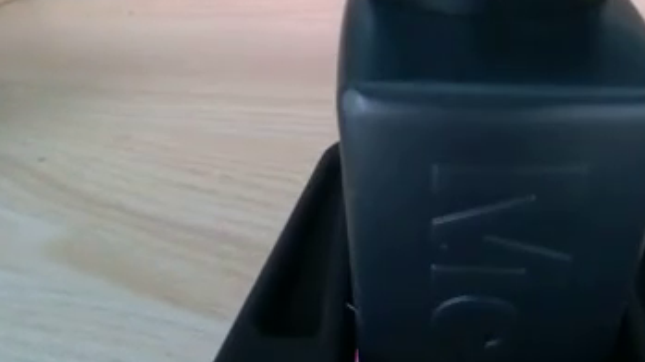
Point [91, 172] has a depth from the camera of 0.280m.
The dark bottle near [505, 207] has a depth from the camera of 0.064m.
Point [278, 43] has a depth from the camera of 0.370m.
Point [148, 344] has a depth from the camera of 0.189m.
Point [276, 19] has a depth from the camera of 0.406m.
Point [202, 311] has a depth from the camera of 0.195m.
